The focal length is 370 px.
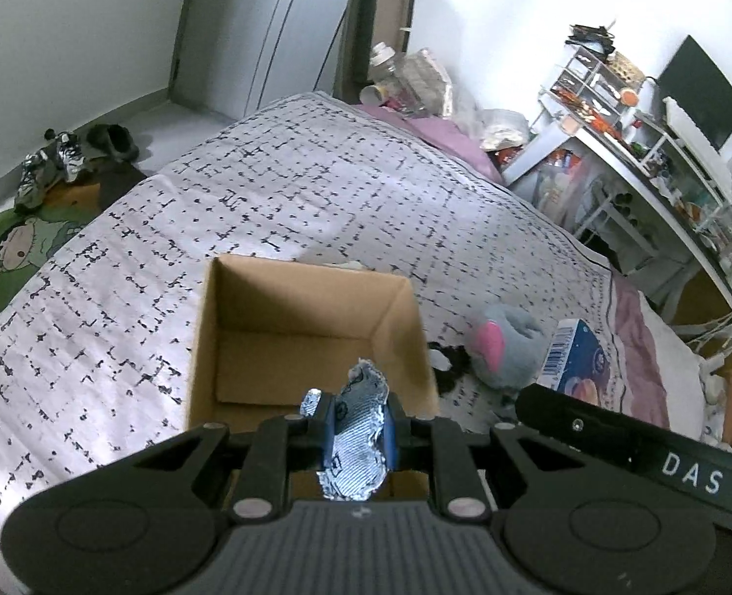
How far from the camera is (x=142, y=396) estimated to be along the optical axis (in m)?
0.244

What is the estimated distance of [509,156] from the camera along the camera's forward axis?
86.9cm

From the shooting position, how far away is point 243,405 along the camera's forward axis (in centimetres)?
26.9

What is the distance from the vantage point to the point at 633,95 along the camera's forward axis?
26.85 inches

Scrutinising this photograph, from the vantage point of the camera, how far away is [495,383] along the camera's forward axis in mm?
335

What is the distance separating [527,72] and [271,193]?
94.7cm

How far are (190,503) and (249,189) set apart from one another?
42.5 centimetres

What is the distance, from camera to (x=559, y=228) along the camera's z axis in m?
0.688

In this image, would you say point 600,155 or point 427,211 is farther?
point 600,155

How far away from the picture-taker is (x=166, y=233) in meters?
0.341

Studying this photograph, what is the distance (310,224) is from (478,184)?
393 millimetres

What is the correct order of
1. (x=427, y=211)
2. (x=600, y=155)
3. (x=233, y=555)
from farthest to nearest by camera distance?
(x=600, y=155), (x=427, y=211), (x=233, y=555)

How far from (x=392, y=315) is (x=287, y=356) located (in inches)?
3.82

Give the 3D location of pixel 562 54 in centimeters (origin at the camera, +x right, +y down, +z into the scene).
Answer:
(54.4, -68.1, 73.5)

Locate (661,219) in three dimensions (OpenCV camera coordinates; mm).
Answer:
(1024, -284, 936)

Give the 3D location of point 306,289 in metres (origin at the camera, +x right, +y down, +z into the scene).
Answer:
(-0.045, -0.006, 0.275)

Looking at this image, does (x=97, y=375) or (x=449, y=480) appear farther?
(x=97, y=375)

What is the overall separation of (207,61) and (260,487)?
163.0cm

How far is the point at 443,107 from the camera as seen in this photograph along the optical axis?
2.556ft

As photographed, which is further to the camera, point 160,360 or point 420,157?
point 420,157

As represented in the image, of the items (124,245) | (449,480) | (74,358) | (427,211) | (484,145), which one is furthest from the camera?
(484,145)

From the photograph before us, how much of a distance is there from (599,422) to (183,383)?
0.936 feet

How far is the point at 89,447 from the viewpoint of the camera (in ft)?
0.657
